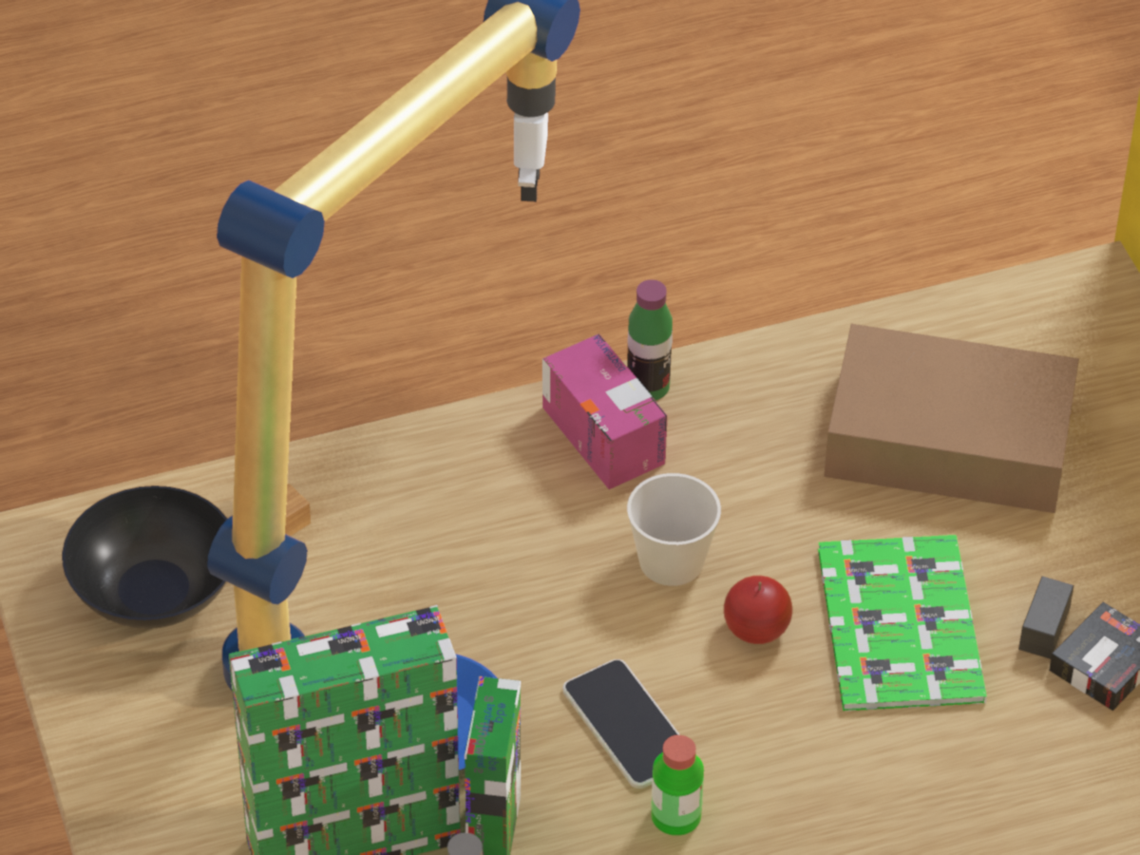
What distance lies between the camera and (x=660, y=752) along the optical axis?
3533mm

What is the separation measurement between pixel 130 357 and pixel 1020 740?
5.114 ft

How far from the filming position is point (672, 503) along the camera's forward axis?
12.105 ft

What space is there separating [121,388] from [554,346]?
1.786 feet

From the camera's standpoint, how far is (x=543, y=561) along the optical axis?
3.697m

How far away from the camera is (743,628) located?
3.595m

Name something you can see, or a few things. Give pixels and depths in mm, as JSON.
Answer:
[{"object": "box", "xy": [604, 411], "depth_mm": 3728}, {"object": "block", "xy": [1046, 617], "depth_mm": 3609}]

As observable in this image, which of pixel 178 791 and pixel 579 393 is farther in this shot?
pixel 579 393

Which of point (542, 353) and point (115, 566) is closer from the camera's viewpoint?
point (115, 566)

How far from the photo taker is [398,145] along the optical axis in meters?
3.327

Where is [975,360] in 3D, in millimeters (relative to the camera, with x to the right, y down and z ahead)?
(409, -68, 3788)

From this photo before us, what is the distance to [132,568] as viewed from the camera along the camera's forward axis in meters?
3.681

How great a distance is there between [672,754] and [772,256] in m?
1.524

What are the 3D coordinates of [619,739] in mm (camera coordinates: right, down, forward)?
(47, 295, 3543)

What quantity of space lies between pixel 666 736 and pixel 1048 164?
1.636m

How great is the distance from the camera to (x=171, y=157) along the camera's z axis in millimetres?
4946

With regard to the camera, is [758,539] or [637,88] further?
[637,88]

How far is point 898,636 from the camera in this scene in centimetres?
362.4
